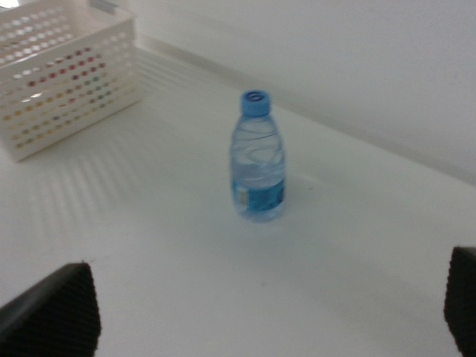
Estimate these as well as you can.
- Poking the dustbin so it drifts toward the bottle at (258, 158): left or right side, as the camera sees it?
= left
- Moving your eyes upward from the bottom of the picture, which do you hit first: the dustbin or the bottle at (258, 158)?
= the bottle
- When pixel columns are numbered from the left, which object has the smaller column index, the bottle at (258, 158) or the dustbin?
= the dustbin
